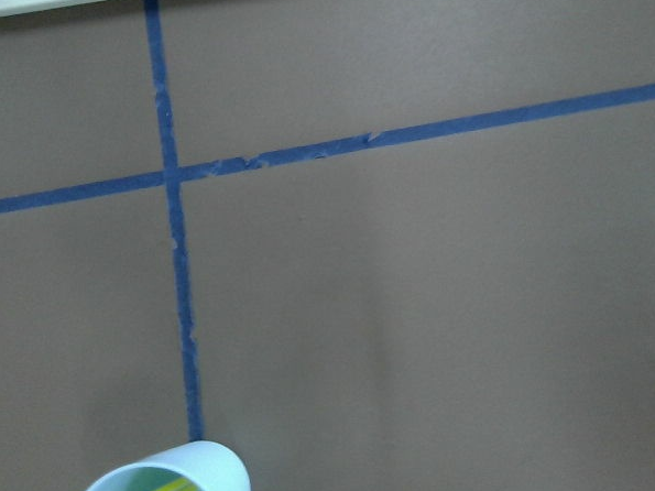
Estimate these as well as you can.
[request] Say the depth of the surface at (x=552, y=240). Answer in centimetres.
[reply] 31.0cm
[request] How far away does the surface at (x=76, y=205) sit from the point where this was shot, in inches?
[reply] 13.3in
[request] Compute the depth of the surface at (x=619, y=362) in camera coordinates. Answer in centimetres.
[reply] 29.9cm
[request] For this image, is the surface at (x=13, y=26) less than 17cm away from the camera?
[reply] No
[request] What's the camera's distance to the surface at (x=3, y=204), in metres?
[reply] 0.341m
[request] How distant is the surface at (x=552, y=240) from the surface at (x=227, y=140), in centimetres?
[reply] 21.5cm
